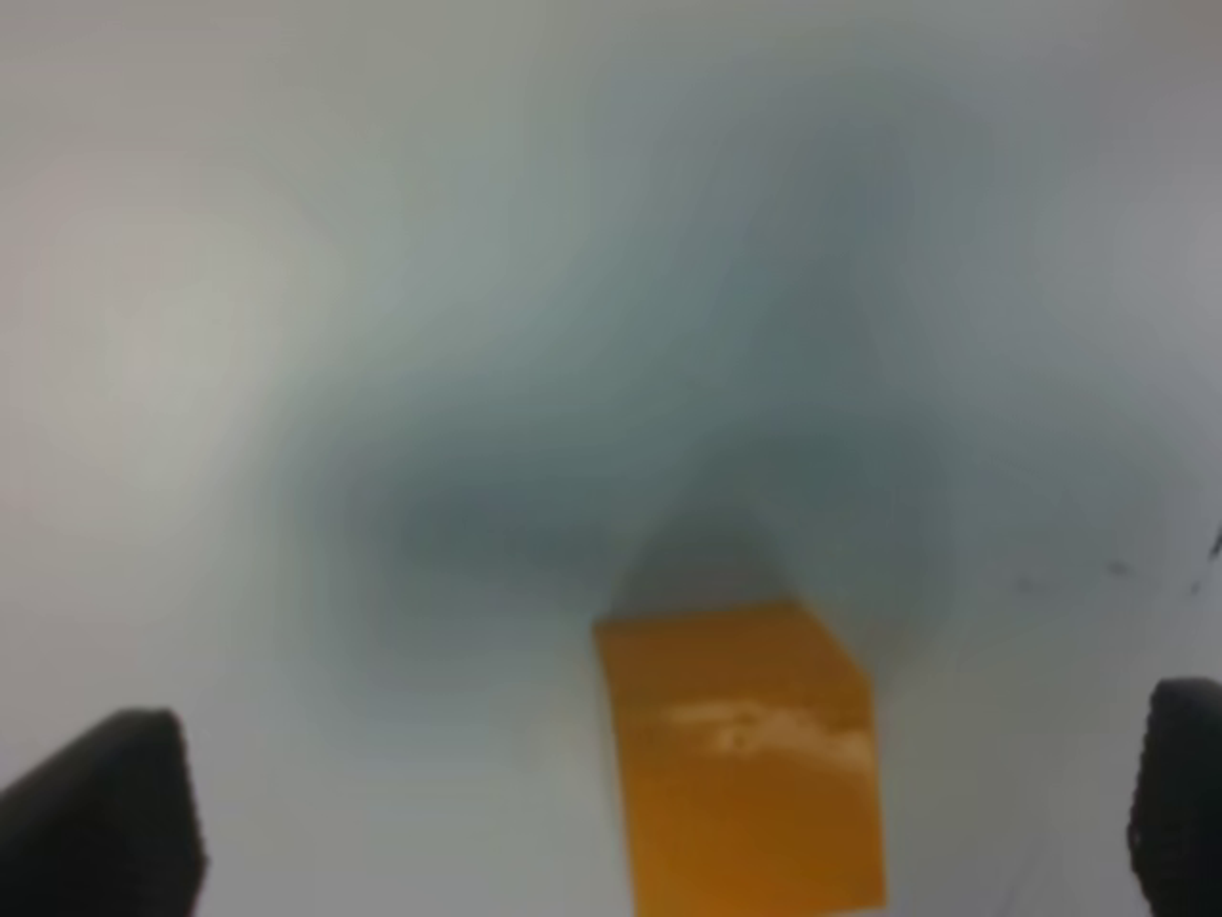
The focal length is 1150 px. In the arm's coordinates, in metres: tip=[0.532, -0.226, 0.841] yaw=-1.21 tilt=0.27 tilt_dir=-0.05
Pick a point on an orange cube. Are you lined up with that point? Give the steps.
Orange cube: at (745, 751)
Spot straight below the gripper: (577, 566)
Error right in the picture ≈ 0.021 m
Error up in the picture ≈ -0.020 m
Picture right, in the arm's axes = (cos(yaw), sin(yaw)) = (cos(-1.21), sin(-1.21)) = (0.353, -0.936)
Picture up, in the arm's axes = (-sin(yaw), cos(yaw)) = (0.936, 0.353)
Move = error right × picture right + error up × picture up = 0.021 × (0.353, -0.936) + (-0.020) × (0.936, 0.353) = (-0.011, -0.027) m
New position = tip + move = (0.532, -0.226) + (-0.011, -0.027) = (0.521, -0.253) m
Length of the move = √((-0.011)² + (-0.027)²) = 0.029 m
Lined up (within 0.02 m)? 0.029 ≥ 0.02, so no
